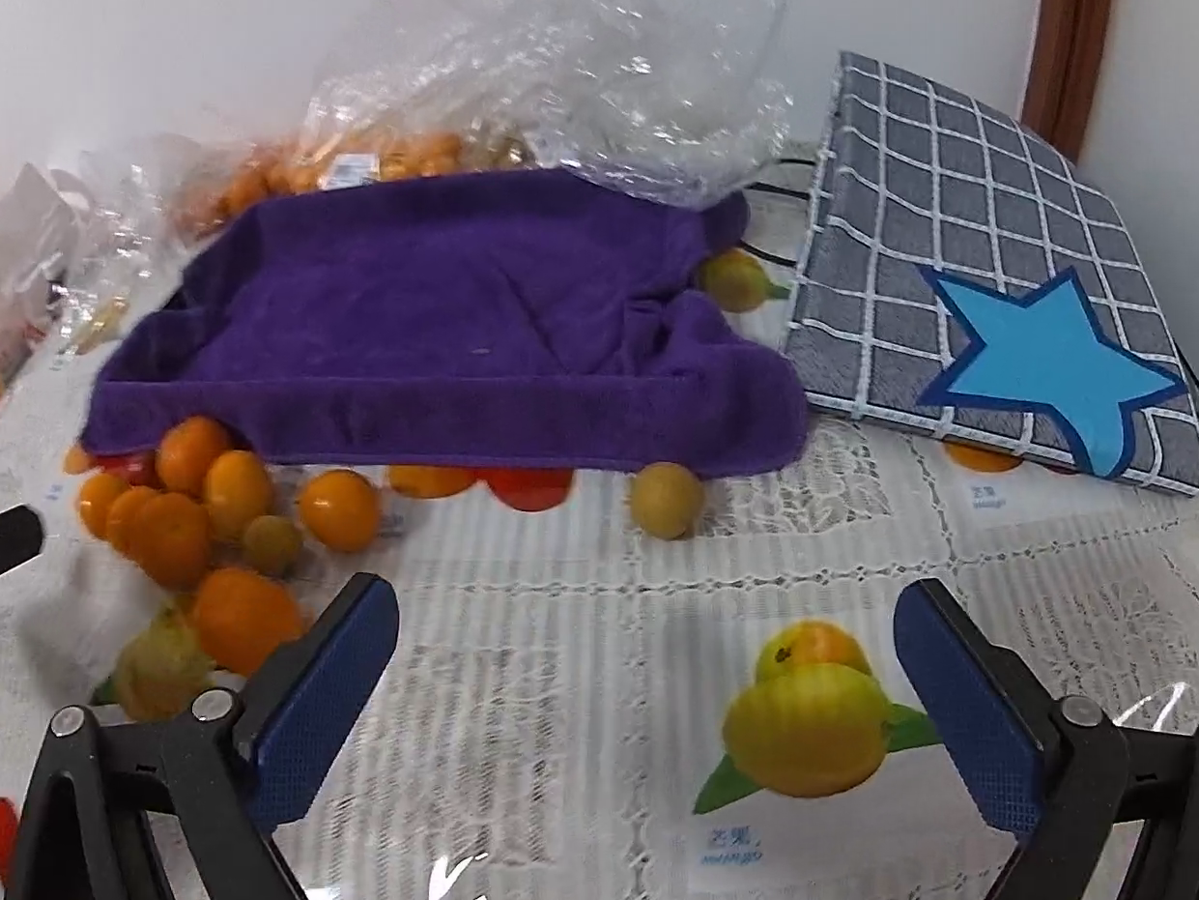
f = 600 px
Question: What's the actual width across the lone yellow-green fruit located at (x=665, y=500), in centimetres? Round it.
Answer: 3

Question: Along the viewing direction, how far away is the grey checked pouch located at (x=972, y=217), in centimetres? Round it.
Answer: 32

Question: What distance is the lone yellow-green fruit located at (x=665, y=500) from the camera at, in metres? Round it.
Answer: 0.21

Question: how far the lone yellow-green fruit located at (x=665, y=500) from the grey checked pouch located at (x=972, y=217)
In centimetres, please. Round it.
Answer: 28

